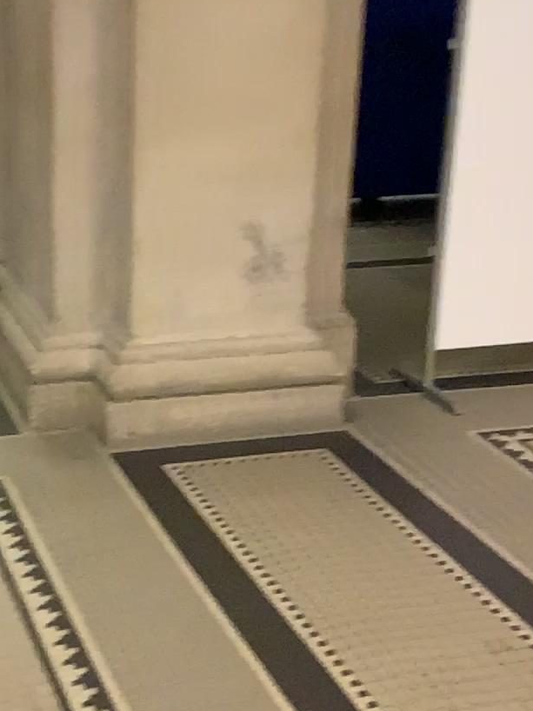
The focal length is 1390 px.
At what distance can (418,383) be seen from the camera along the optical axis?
14.5 ft

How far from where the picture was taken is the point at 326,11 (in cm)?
387

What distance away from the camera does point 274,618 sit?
292 cm

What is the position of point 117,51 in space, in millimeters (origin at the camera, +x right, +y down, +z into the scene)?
(-403, -825, 3777)

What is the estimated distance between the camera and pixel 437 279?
4.34 meters

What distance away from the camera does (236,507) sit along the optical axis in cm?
345

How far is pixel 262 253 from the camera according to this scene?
400cm

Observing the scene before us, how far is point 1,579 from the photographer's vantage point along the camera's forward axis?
303 cm

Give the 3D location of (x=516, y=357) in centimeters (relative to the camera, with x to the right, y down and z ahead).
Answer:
(82, 1, 470)

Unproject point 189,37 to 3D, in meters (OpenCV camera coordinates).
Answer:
(-0.20, -0.83, 3.68)

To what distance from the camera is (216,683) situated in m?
2.66

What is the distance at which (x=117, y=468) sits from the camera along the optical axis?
3657 millimetres
